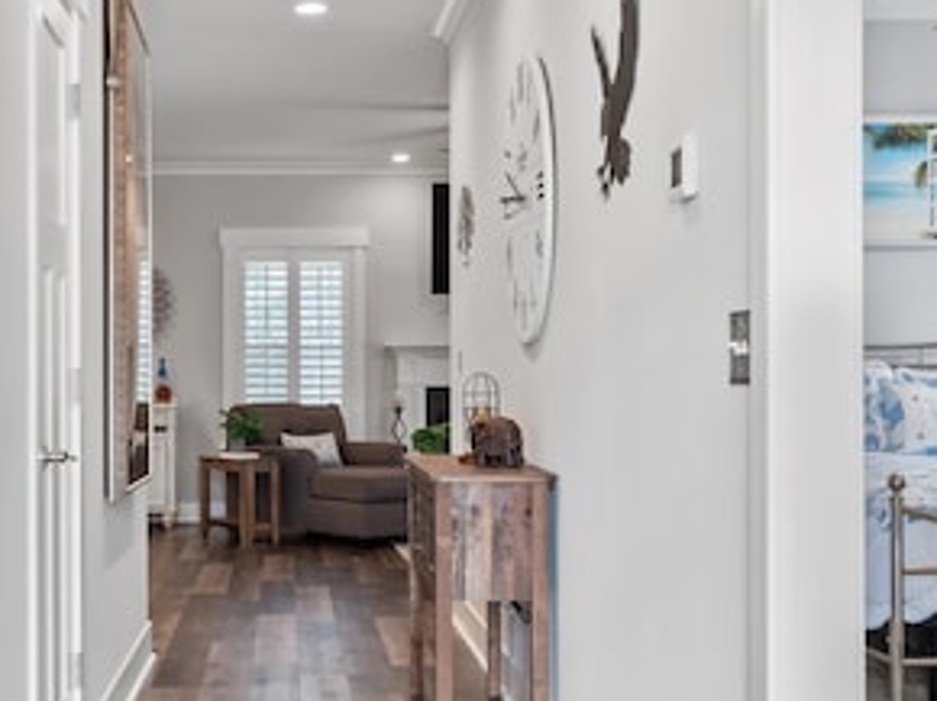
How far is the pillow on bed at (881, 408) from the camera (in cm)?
592.6
